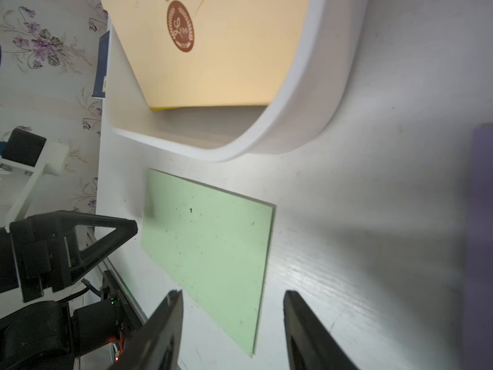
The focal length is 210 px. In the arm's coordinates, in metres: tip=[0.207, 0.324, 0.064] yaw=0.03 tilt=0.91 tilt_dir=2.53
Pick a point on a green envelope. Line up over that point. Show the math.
Green envelope: at (207, 243)
Where the gripper would land: (295, 268)
Gap right in the picture ≈ -0.093 m
Gap up in the picture ≈ -0.001 m
Picture right, in the arm's axes = (cos(yaw), sin(yaw)) = (cos(0.03), sin(0.03)) = (1.000, 0.030)
Picture up, in the arm's axes = (-sin(yaw), cos(yaw)) = (-0.030, 1.000)
Move = gap right × picture right + gap up × picture up = -0.093 × (1.000, 0.030) + (-0.001) × (-0.030, 1.000) = (-0.093, -0.004) m
New position = tip + move = (0.207, 0.324) + (-0.093, -0.004) = (0.114, 0.320) m
Distance to move = √((-0.093)² + (-0.004)²) = 0.093 m
Lined up already (within 0.02 m)? 0.093 ≥ 0.02, so no
